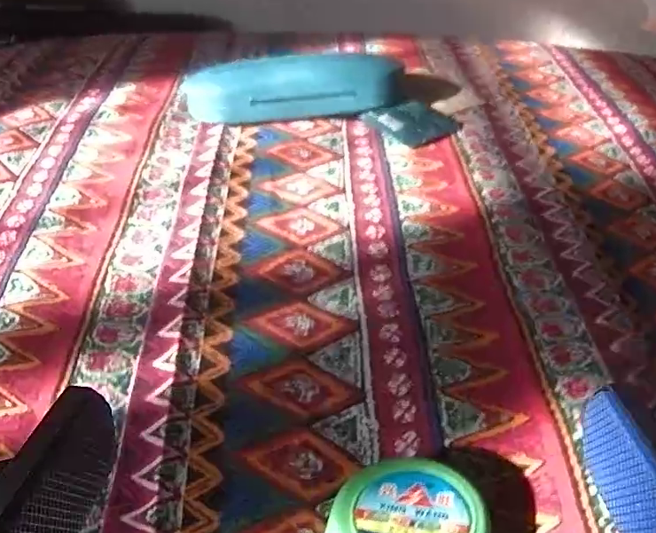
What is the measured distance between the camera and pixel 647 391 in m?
0.205

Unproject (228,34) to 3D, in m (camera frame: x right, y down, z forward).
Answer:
(-0.088, -0.198, 0.442)

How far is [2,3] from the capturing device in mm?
407

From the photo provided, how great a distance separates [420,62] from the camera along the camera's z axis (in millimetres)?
401

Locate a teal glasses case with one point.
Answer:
[292,84]

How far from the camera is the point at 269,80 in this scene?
32.7 cm

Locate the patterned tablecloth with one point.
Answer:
(266,279)

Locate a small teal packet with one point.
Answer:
(411, 125)

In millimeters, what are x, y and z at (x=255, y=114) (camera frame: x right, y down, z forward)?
(-45, -93, 332)

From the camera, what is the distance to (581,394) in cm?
20.7

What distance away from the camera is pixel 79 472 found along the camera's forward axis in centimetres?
9.1

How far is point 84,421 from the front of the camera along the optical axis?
0.096 m

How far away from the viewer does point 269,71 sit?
0.327m
